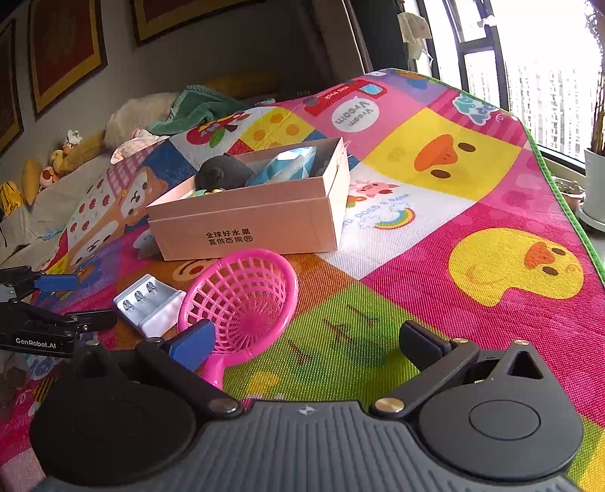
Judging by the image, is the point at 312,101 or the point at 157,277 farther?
the point at 312,101

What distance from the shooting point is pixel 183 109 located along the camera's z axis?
91.9 centimetres

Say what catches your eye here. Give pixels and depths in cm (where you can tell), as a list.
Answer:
- charger (149, 307)
- box (246, 223): 25.2 cm
- pink toy strainer (242, 303): 16.9 cm
- colourful play mat (453, 212): 27.2 cm

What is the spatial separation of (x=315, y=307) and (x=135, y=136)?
1017 mm

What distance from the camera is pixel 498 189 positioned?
299 millimetres

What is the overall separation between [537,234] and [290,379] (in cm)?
25.5

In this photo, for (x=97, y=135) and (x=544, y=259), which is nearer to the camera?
(x=544, y=259)

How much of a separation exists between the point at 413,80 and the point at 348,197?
0.357 m

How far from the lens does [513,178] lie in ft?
0.996

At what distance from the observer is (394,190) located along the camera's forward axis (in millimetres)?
354

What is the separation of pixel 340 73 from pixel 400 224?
0.667m

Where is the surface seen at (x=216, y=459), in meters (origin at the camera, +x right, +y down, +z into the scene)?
(-0.016, 0.036, 0.038)

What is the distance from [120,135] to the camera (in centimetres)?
95.4

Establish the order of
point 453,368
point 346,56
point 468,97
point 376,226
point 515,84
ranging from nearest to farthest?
point 453,368, point 376,226, point 468,97, point 346,56, point 515,84

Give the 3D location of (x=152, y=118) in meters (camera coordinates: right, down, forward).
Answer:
(-0.632, -0.568, 0.934)

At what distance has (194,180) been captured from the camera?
356mm

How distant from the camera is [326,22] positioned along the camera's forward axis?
2.014 feet

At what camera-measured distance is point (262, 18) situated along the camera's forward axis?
940 mm
